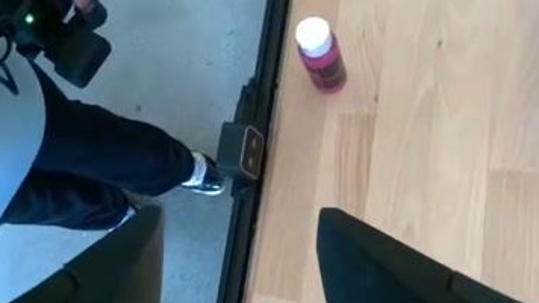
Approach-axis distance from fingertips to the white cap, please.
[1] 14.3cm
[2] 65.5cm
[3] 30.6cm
[3]
